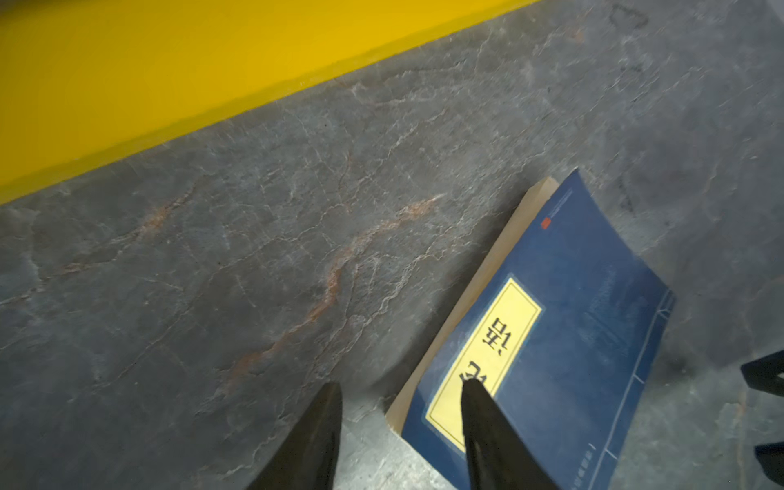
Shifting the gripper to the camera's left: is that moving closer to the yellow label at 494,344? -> no
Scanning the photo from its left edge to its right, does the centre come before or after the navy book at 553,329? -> before
